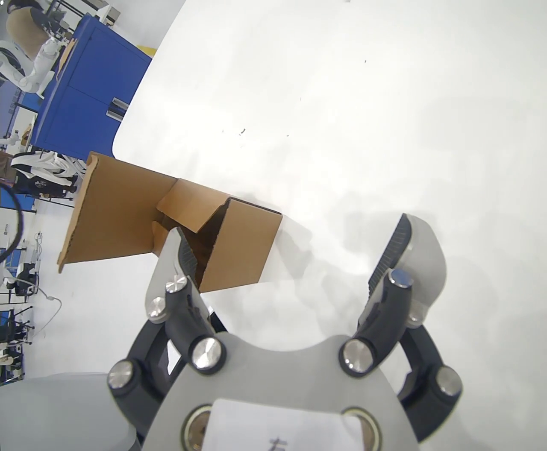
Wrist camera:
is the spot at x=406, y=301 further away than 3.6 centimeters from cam Yes
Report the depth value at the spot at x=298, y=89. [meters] 0.251 meters
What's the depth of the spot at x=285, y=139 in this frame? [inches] 9.7 inches
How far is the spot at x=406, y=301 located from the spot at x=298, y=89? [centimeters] 26.3 centimeters
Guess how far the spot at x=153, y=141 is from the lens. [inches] 16.4 inches
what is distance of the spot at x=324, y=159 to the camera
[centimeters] 21.6 centimeters
